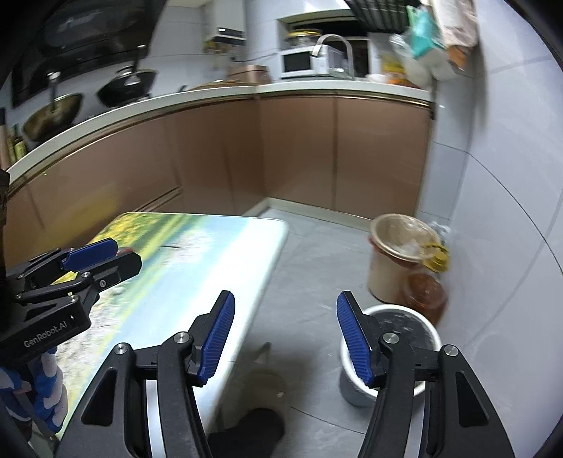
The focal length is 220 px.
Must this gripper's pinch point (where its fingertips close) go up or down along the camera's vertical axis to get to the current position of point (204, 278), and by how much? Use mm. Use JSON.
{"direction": "down", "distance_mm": 27}

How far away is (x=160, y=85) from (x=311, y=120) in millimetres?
1011

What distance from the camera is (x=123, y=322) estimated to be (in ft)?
0.86

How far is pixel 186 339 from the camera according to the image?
0.07m

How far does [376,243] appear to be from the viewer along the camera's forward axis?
2.253 ft

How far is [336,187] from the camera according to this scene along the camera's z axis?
3.734ft

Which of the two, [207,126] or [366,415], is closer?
[366,415]

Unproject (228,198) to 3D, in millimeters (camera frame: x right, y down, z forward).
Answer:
(-303, -221, 1108)

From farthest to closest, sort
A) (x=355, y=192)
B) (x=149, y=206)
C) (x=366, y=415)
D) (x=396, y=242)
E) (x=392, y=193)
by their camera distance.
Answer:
(x=355, y=192), (x=392, y=193), (x=396, y=242), (x=149, y=206), (x=366, y=415)

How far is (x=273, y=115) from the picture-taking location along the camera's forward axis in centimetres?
106.6

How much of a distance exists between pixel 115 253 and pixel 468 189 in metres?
0.91

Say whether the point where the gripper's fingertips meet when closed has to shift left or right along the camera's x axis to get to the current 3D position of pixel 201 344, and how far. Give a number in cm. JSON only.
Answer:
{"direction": "left", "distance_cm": 3.4}

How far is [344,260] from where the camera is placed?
1027mm

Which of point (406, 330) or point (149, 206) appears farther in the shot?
point (149, 206)

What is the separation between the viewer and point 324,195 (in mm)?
1198

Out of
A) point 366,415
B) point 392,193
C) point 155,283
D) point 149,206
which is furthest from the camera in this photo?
point 392,193

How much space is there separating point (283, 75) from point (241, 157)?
0.90 metres

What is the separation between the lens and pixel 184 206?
0.87 m

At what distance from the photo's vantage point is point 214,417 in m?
0.17

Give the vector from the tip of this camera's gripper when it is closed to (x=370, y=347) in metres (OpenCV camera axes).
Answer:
(0.032, 0.005, -0.057)

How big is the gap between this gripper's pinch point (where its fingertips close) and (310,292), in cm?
78.5

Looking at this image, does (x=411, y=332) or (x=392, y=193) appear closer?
(x=411, y=332)

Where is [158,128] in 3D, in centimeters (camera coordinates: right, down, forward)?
(-47.7, -41.9, 63.3)

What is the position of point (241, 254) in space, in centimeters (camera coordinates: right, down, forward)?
(-7.9, 2.6, 38.4)

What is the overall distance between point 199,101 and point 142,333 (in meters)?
0.90

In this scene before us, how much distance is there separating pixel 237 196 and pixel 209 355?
3.777 ft

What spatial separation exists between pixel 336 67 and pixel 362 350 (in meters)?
1.73
